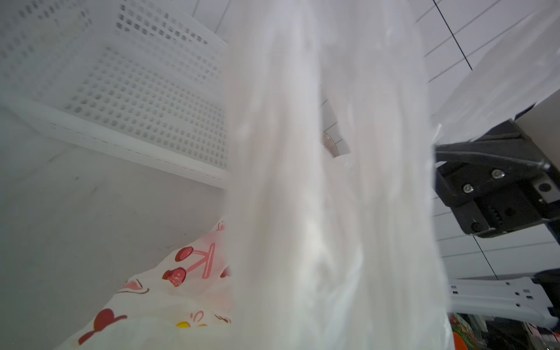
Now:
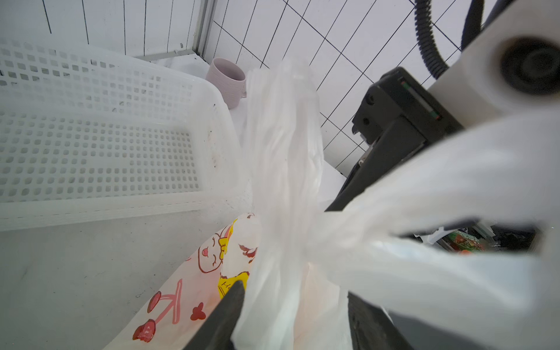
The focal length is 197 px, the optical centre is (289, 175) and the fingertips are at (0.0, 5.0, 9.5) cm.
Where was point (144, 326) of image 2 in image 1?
[173, 272]
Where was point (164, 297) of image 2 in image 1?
[196, 252]
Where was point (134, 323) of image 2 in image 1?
[163, 266]
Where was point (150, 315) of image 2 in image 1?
[180, 264]
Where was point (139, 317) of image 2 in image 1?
[167, 262]
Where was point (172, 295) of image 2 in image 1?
[205, 252]
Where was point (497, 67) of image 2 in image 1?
out of view
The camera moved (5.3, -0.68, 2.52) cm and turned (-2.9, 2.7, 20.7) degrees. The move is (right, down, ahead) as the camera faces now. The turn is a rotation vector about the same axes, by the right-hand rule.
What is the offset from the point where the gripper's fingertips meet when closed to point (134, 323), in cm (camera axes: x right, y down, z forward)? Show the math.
In image 1: (163, 266)
Lens distortion: small
Without the rotation = (163, 266) rotated by (2.9, -2.7, -20.7) degrees = (193, 296)
Parallax in x = 193 - 134 = 59 px
Pixels from centre = 193 - 289 = -96 px
Depth = (focal length · move right - pixels from centre · move ahead) / parallax = (197 · 5.3 - (-96) · 2.52) / 59 = (1044.1 - (-241.92)) / 59 = 1286.02 / 59 = 21.8 cm
Right of the camera ≈ -17.3 cm
Down from the camera ≈ 15.4 cm
From the fingertips = (right, down, depth) - fingertips = (-17.3, 15.4, 21.8) - (0.0, 5.0, 9.5) = (-17.3, 10.4, 12.3) cm
If I closed now, would that point be between the fingertips? no
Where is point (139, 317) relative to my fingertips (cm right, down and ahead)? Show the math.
In image 1: (167, 262)
Lens distortion: small
Without the rotation = (167, 262) rotated by (2.9, -2.7, -20.7) degrees = (195, 291)
Parallax in x = 195 - 139 = 56 px
Pixels from centre = 195 - 289 = -94 px
Depth = (focal length · move right - pixels from centre · move ahead) / parallax = (197 · 5.3 - (-94) · 2.52) / 56 = (1044.1 - (-236.88)) / 56 = 1280.98 / 56 = 22.9 cm
Right of the camera ≈ -17.6 cm
Down from the camera ≈ 15.5 cm
From the fingertips = (right, down, depth) - fingertips = (-17.6, 15.5, 22.9) - (0.0, 5.0, 9.5) = (-17.6, 10.5, 13.4) cm
If I closed now, would that point be between the fingertips? no
